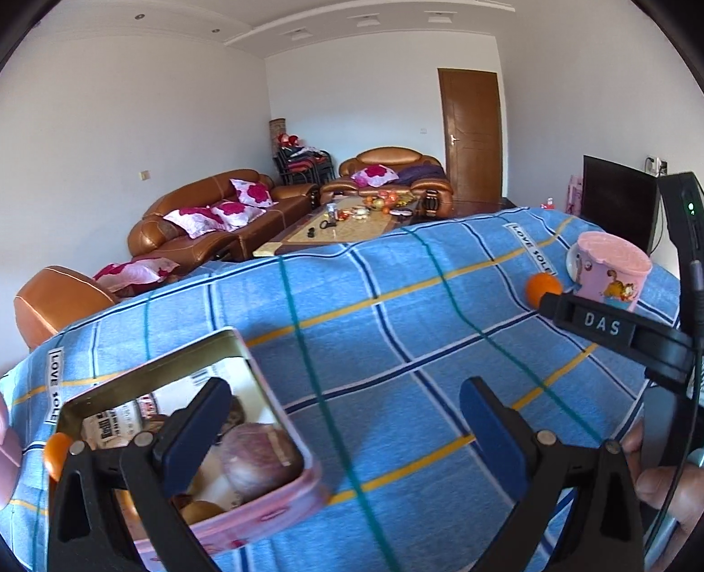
(1) which of the cluttered coffee table at (344, 222) and the reddish apple at (258, 462) does the camera see from farther away
Solution: The cluttered coffee table.
(2) which of the pink metal tin at (280, 502) and the wooden door at (473, 131) does the camera see from farther away
Solution: The wooden door.
(3) which of point (148, 306) and point (329, 173) does the camera see from farther away
Solution: Point (329, 173).
(4) which of point (331, 152) and point (371, 214) does the camera see from farther away
Solution: Point (331, 152).
(5) which of point (408, 150) and point (370, 434) does the camera see from farther away
Solution: Point (408, 150).
(6) From where this photo was taken, how far away is point (519, 141)?
Solution: Around 2.75 m.
(7) What's the distance between the pink metal tin at (280, 502) and the wooden door at (473, 131)?
Solution: Around 4.33 m.
